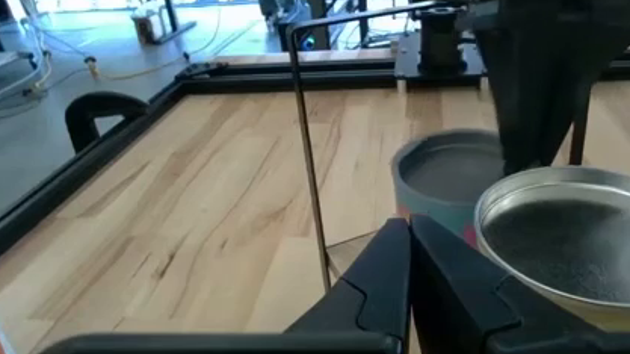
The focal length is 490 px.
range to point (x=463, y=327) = 7 centimeters
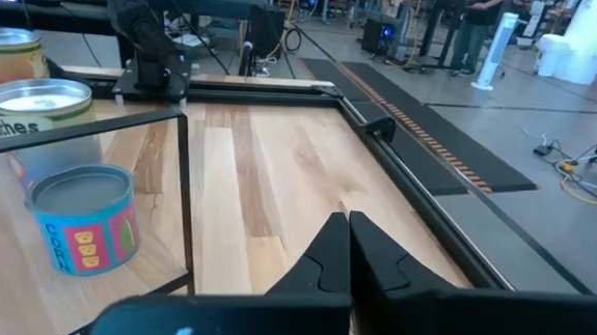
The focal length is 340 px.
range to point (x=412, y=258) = 7 centimeters
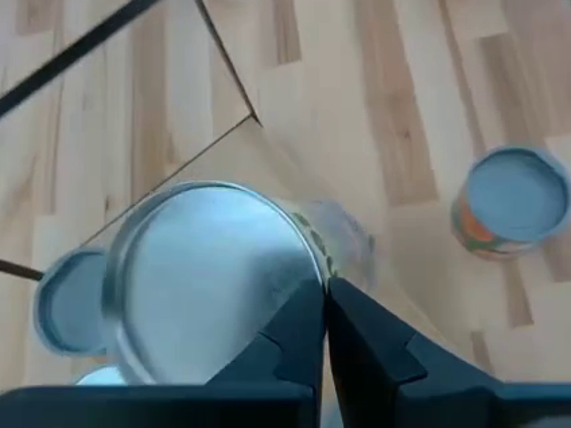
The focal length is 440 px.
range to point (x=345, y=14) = 40 centimeters
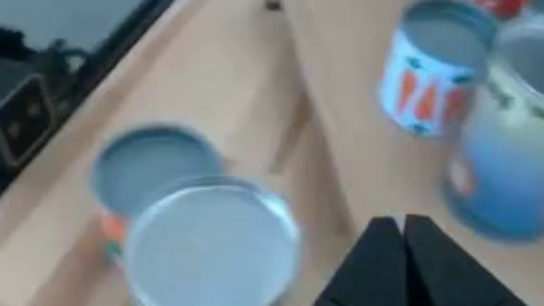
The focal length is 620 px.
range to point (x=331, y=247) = 36 centimeters
